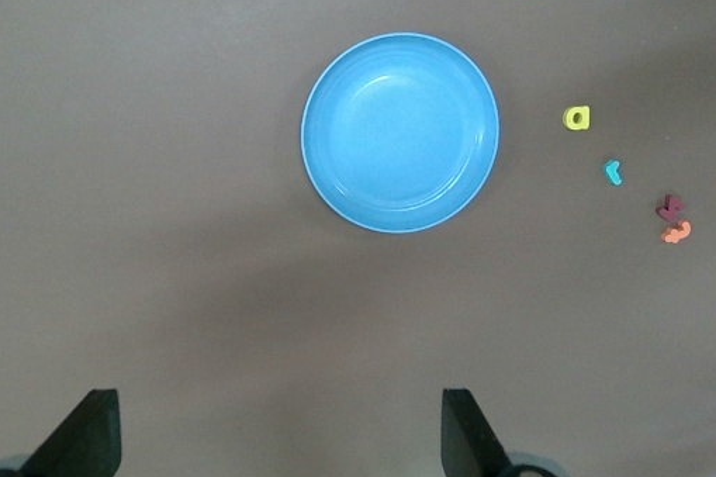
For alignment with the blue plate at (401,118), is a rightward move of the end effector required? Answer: Yes.
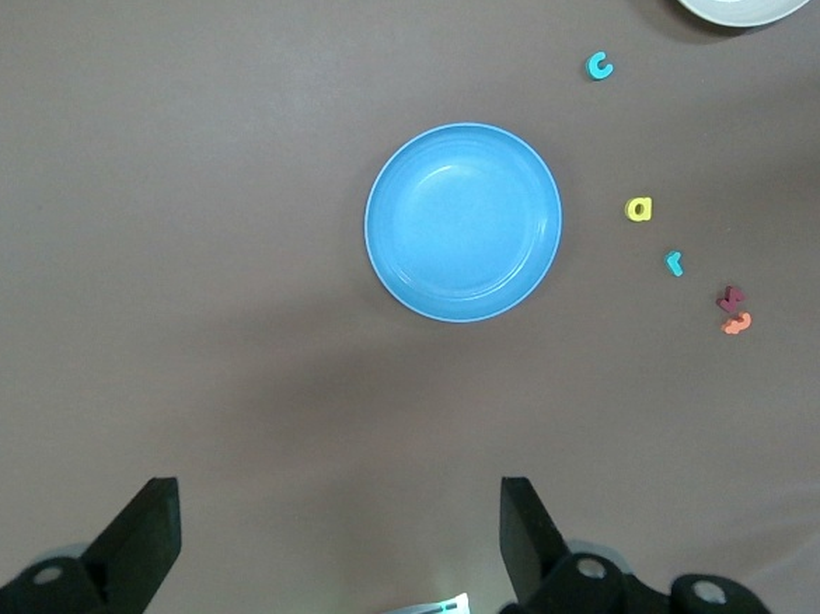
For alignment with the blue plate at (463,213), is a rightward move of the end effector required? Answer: Yes.
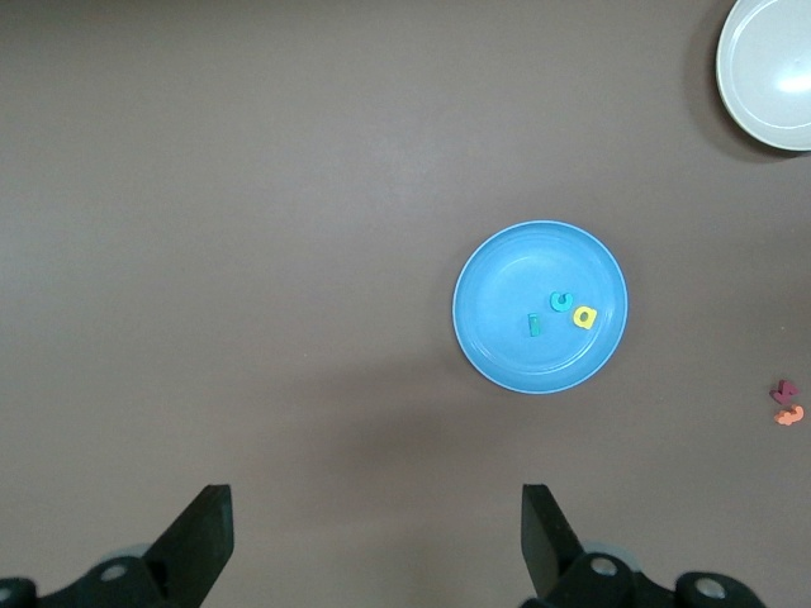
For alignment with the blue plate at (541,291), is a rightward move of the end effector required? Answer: Yes.
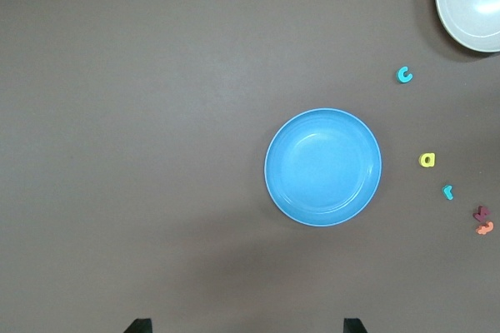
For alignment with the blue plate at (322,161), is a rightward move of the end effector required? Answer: Yes.
